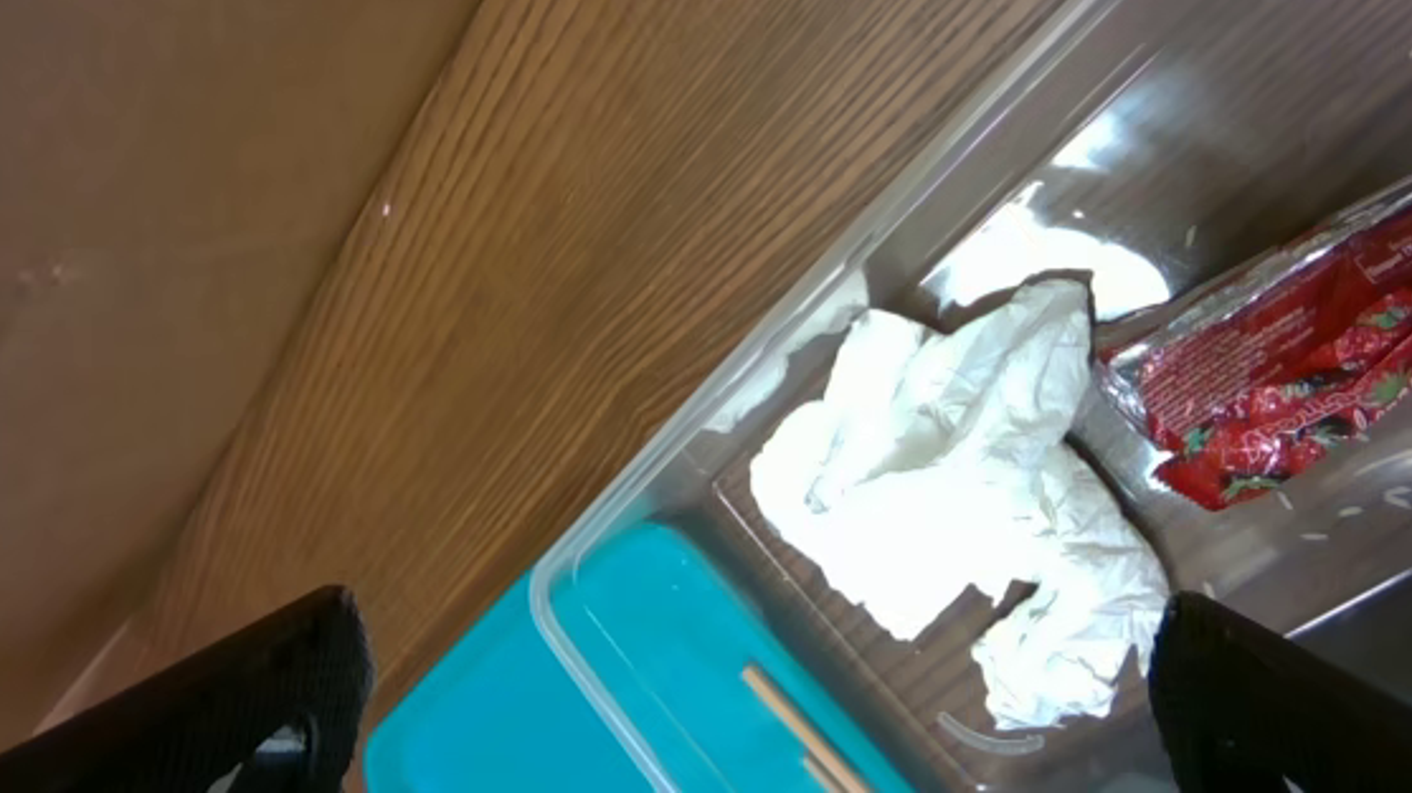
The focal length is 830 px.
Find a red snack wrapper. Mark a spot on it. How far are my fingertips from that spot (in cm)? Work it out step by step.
Where the fingertips would meet: pixel (753, 635), depth ≈ 9.5 cm
Red snack wrapper: pixel (1296, 348), depth ≈ 21.2 cm
Ahead = object depth - fingertip depth = 21.2 - 9.5 = 11.7 cm
Right of the fingertips ≈ 14.1 cm
Down from the fingertips ≈ -3.1 cm
Distance = sqrt(ahead^2 + right^2 + down^2) = sqrt(11.7^2 + 14.1^2 + (-3.1)^2) = 18.6 cm
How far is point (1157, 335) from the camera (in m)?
0.234
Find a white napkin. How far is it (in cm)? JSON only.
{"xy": [924, 487], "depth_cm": 26.0}
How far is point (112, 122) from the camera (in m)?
0.257
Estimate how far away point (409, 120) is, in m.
0.361
